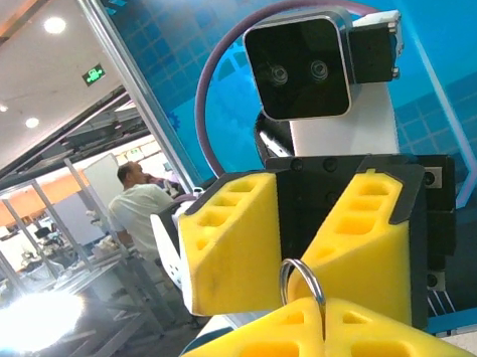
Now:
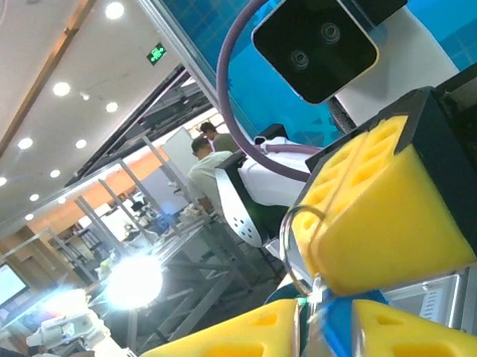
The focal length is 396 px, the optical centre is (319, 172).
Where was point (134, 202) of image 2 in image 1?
[39, 228]
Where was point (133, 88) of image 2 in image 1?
[61, 107]
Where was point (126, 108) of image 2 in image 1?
[48, 125]
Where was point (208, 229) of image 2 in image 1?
[124, 265]
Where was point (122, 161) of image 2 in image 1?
[34, 181]
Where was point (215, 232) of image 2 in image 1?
[131, 269]
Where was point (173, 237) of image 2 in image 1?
[82, 271]
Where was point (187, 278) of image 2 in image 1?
[92, 317]
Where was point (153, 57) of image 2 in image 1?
[89, 78]
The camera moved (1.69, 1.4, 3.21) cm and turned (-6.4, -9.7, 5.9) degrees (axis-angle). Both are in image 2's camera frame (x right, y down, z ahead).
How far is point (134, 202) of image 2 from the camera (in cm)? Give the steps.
Match in image 1: (39, 228)
Lens distortion: small
Without the rotation = (39, 228) rotated by (6.4, 9.7, -5.9) degrees = (136, 202)
Disparity in x = 136 − 134 = 2 px, too small to triangulate
Depth by eye ≈ 416.4 cm
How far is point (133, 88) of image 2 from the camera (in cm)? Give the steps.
Match in image 1: (61, 107)
Lens distortion: small
Without the rotation = (61, 107) rotated by (6.4, 9.7, -5.9) degrees = (137, 91)
Disparity in x = 137 − 133 = 4 px, too small to triangulate
Depth by eye ≈ 404.2 cm
